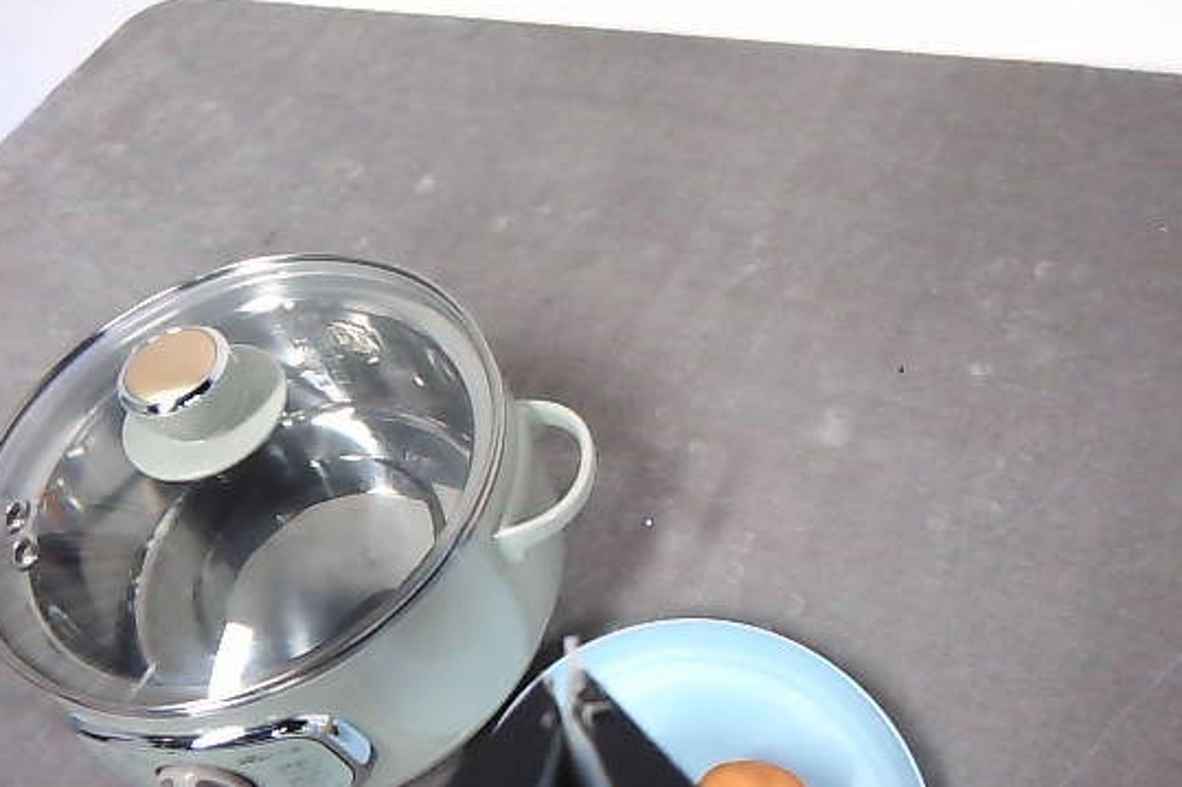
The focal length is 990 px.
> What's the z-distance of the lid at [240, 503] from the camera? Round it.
53 cm
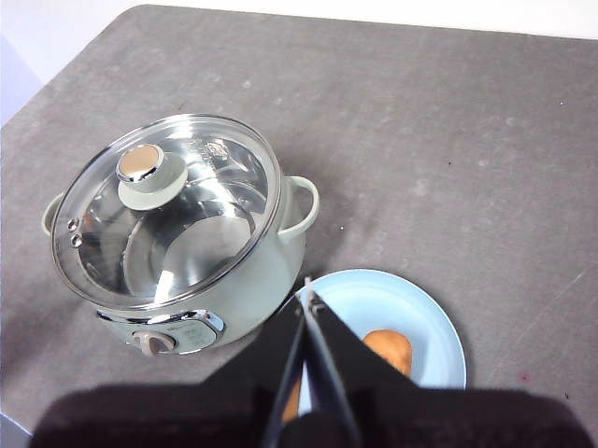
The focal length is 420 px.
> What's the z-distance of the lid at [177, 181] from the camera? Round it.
40 cm
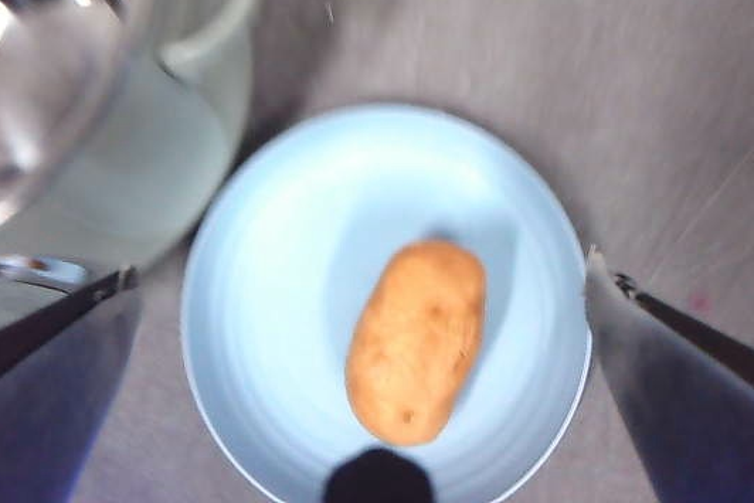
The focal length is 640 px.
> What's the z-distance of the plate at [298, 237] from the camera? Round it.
35 cm
